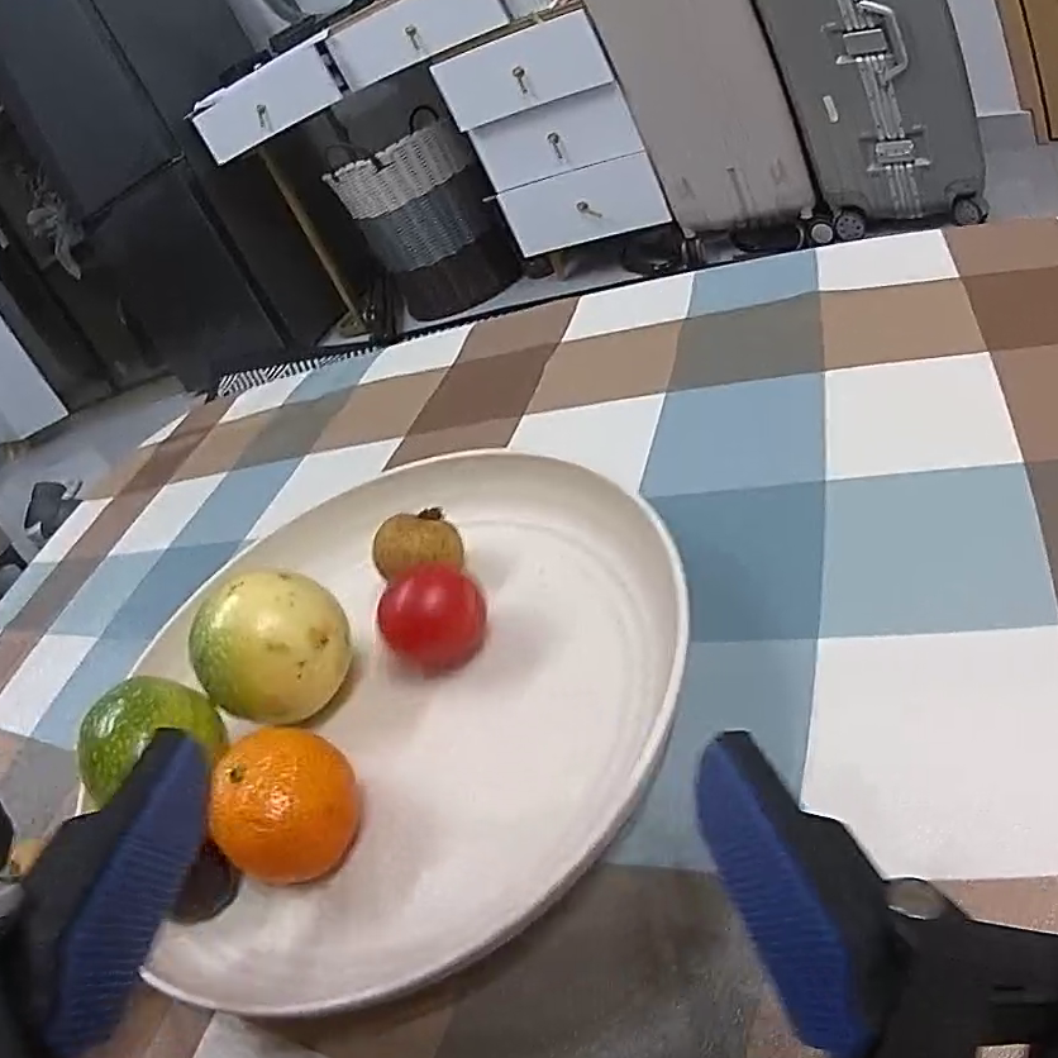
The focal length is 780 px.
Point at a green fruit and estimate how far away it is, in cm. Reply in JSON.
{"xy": [132, 711], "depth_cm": 22.1}
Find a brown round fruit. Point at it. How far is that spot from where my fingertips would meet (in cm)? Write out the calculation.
Where the fingertips would meet: pixel (460, 760), depth ~ 12.9 cm
Brown round fruit: pixel (413, 541), depth ~ 26.7 cm
Forward = object depth - fingertip depth = 26.7 - 12.9 = 13.8 cm
Right of the fingertips ~ -1.5 cm
Down from the fingertips ~ -3.8 cm
Straight-line distance = sqrt(forward**2 + right**2 + down**2) = sqrt(13.8**2 + (-1.5)**2 + (-3.8)**2) = 14.4 cm
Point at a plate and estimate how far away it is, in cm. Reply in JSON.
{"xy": [504, 768], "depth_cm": 21.0}
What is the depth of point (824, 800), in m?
0.161
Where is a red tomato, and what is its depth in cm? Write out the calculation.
Location: (433, 609)
Edges: (397, 579), (473, 654)
Size in pixels = sqrt((473 - 397)**2 + (654 - 579)**2) = 107 px
Actual size ~ 3.2 cm
Depth = focal length * actual size / size in pixels = 780 * 3.2 / 107 = 23.3 cm
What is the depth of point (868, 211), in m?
1.298
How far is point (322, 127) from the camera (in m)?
1.900
